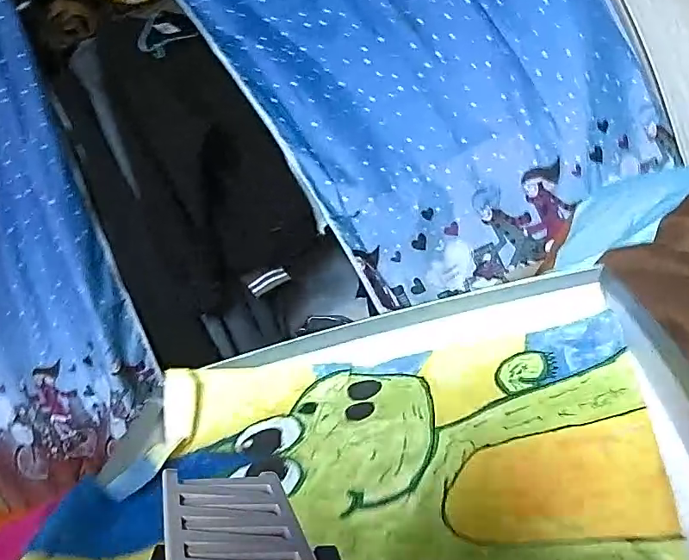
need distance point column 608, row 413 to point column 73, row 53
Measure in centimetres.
103.6 cm

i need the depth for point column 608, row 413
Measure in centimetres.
25.3 cm

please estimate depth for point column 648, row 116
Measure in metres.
0.774 m

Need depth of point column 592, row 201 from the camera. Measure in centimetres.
53.0 cm

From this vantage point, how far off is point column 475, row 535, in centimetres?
21.3 cm

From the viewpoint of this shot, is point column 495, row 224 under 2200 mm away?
yes

